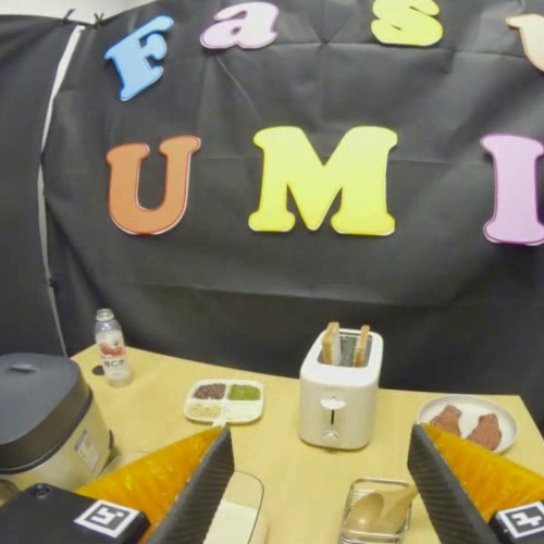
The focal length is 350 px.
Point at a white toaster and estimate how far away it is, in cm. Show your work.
Pixel: (335, 384)
Edge pixels: (301, 383), (375, 393)
Span in pixels = √((375 - 301)² + (393 - 383)²) = 75 px
Actual span ≈ 11.5 cm
Distance = focal length × actual span / span in pixels = 350 × 11.5 / 75 = 53.7 cm
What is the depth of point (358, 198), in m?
0.794
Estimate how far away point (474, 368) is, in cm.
80.7
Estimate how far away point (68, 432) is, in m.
0.323
